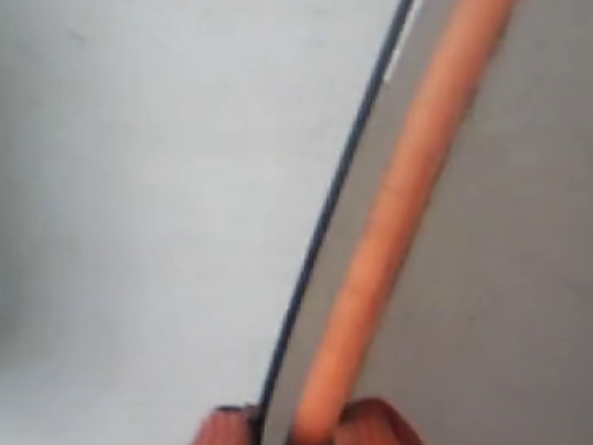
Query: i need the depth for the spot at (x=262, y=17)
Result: Depth: 0.232 m.
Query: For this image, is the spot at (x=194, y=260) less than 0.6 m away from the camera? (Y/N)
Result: Y
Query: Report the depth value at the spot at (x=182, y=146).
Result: It's 0.233 m away.
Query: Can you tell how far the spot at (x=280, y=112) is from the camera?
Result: Somewhere near 0.231 m.
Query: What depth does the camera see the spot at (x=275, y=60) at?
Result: Roughly 0.231 m from the viewpoint.
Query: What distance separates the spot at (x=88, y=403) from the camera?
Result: About 0.233 m.
